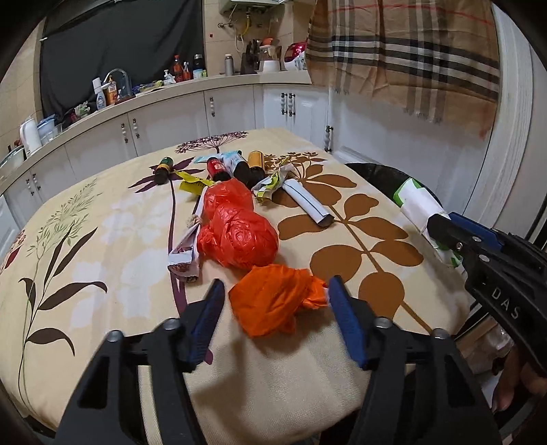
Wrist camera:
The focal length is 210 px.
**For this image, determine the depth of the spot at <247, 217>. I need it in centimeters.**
14.2 centimeters

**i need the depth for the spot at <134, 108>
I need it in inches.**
29.5 inches

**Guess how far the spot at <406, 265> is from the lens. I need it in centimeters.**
15.3 centimeters

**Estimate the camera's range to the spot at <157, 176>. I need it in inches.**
10.5 inches

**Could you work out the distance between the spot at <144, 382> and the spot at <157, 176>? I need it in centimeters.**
26.8 centimeters

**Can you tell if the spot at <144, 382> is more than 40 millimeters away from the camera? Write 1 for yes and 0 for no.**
1

